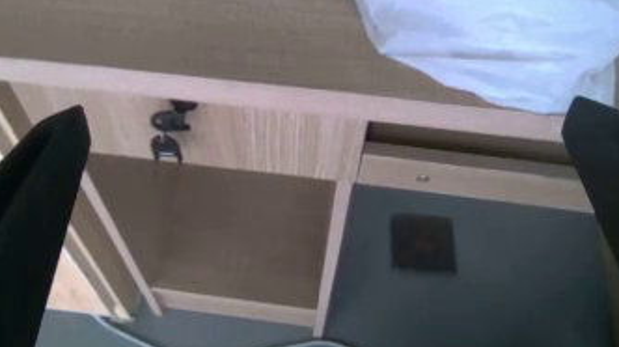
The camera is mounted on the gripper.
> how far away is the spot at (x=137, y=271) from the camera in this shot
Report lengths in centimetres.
Approx. 87.8 cm.
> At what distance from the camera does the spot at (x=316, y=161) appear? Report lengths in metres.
Approx. 0.537 m.
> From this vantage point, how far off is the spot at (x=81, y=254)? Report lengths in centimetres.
Approx. 79.2 cm.
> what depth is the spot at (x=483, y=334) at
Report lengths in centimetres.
Approx. 107.6 cm.
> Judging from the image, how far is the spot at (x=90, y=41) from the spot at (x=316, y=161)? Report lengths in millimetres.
Approx. 210 mm.
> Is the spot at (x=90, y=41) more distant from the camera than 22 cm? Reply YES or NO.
YES.
